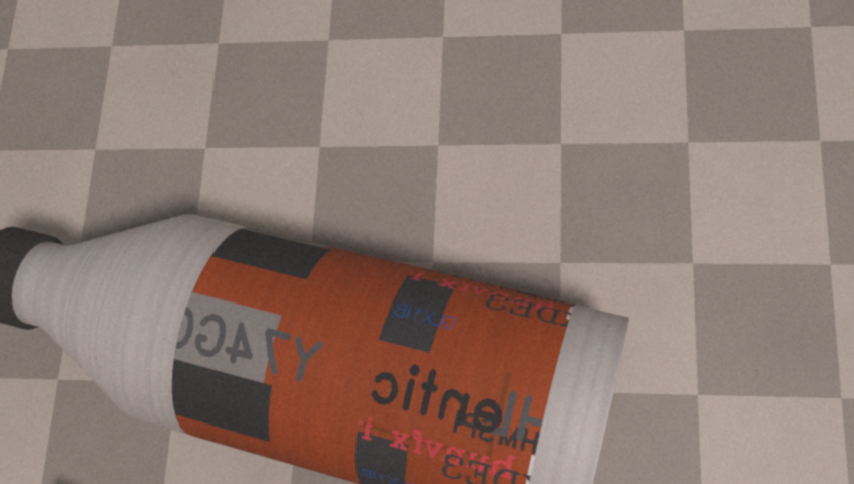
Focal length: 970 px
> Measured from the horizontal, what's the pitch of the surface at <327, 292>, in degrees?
23
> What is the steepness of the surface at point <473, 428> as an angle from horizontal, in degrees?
19
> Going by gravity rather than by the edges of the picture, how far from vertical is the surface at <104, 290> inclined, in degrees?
64
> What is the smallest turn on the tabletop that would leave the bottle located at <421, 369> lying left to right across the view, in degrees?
16
